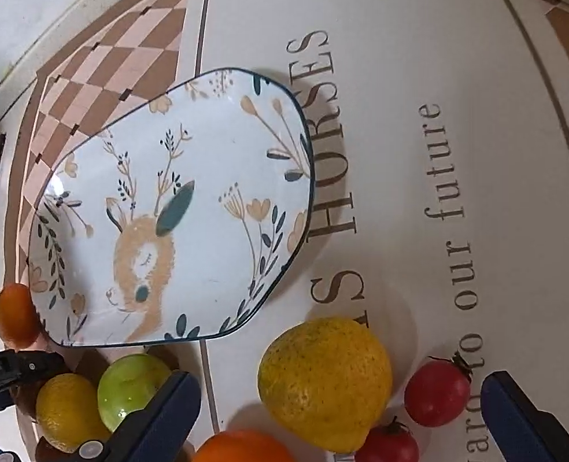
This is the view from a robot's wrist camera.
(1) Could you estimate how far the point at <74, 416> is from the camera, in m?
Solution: 0.198 m.
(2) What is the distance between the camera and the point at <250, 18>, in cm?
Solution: 24.5 cm.
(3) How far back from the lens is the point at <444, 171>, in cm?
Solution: 16.7 cm.
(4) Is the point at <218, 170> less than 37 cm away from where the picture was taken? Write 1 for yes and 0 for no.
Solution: 1
